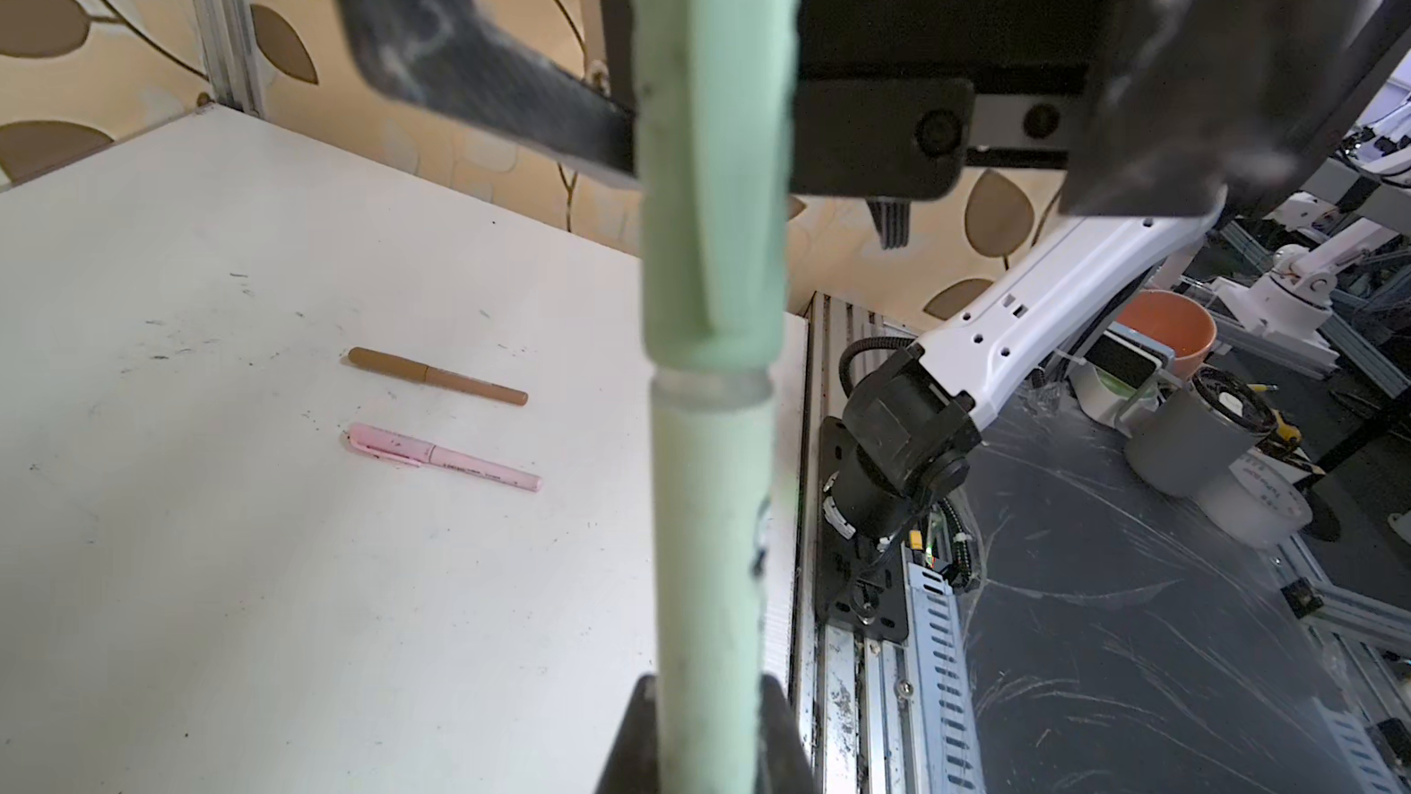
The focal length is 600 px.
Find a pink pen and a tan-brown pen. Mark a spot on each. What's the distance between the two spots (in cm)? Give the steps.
Pink pen: pixel (372, 441), depth ≈ 42.8 cm
Tan-brown pen: pixel (396, 366), depth ≈ 47.5 cm
Gap across the image ≈ 5.1 cm
Depth gap = 47.5 - 42.8 = 4.7 cm
Straight-line distance = √(gap across the image² + depth gap²) = √(5.1² + 4.7²) = 6.9 cm
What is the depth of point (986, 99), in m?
0.11
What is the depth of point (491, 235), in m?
0.64
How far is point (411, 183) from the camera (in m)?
0.66
